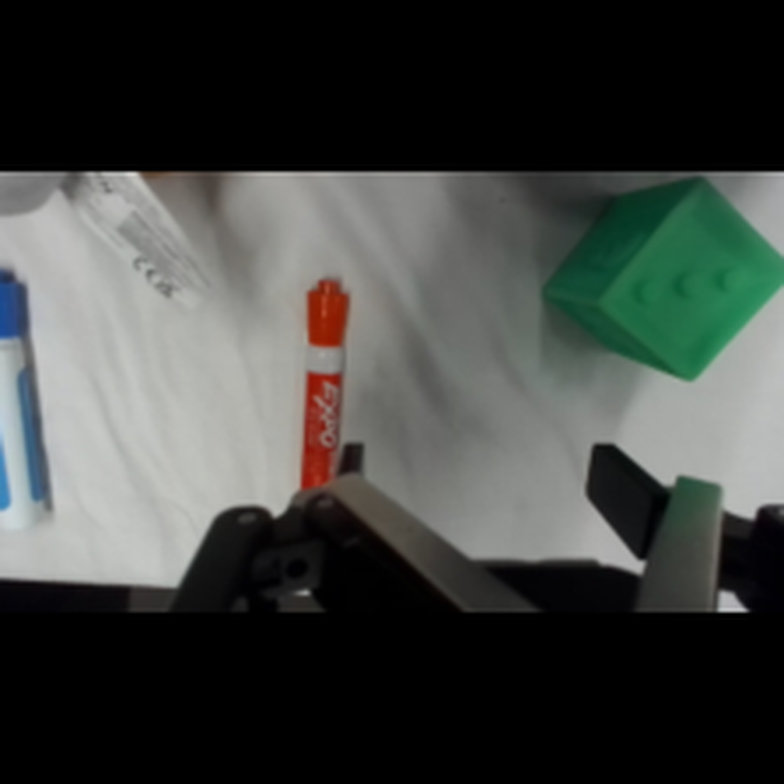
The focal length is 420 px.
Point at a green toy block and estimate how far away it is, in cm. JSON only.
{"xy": [673, 271], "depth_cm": 15.5}
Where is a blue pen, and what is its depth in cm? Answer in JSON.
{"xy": [15, 407], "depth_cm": 19.8}
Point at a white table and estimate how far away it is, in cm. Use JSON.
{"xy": [474, 369], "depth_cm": 21.5}
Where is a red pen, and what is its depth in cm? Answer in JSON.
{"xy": [323, 386], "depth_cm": 19.8}
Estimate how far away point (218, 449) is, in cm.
21.8
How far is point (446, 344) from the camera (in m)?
0.210
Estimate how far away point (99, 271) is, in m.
0.188
